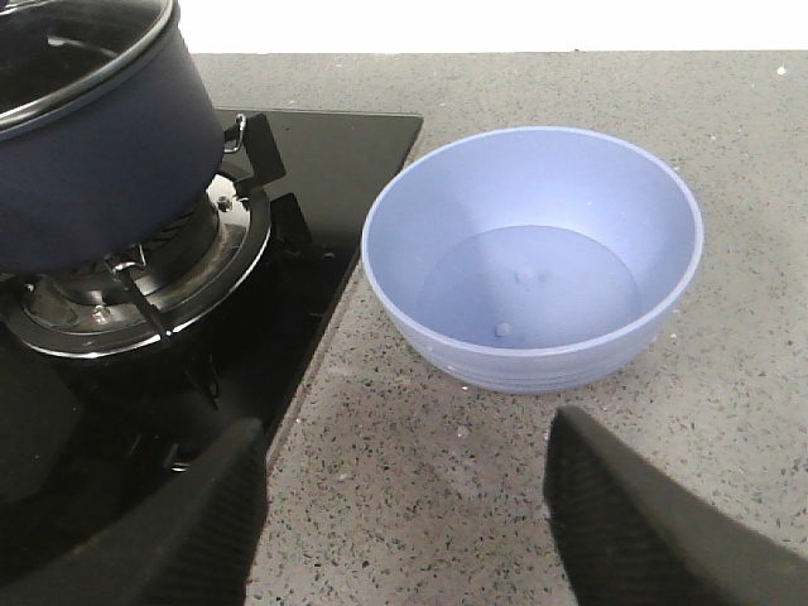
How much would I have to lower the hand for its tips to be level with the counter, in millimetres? 156 mm
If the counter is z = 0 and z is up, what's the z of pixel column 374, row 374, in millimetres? 0 mm
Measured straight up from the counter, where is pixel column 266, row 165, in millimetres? 31 mm
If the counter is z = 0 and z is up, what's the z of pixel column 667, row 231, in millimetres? 58 mm
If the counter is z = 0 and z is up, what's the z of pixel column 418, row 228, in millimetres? 43 mm
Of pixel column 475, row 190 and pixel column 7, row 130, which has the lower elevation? Pixel column 475, row 190
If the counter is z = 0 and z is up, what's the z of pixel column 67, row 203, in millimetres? 105 mm
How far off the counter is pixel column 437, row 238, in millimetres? 31 mm
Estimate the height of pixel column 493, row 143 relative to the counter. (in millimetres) 69 mm
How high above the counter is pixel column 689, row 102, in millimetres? 0 mm
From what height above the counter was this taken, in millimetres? 262 mm
